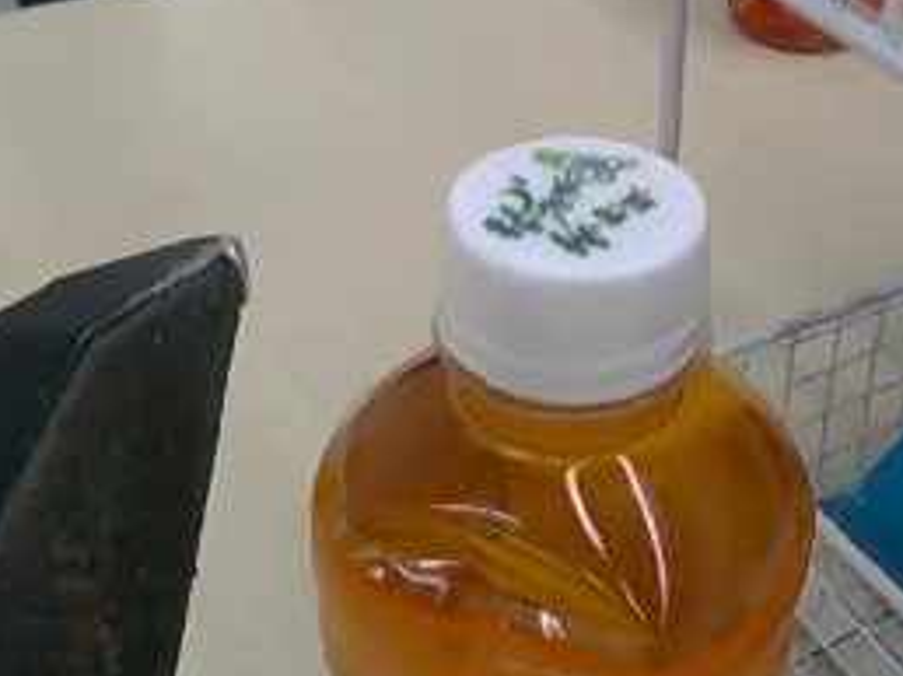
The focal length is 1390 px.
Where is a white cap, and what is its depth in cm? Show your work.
Position in the image: (575, 257)
Opposite edges: (442, 273), (708, 273)
Size in the image = 708 − 442 = 266 px
Physical size ≈ 2.9 cm
Distance = focal length × physical size / size in the image = 1390 × 2.9 / 266 = 15.2 cm
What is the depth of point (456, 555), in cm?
15.8
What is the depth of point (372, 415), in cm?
17.9
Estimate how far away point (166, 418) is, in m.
0.08
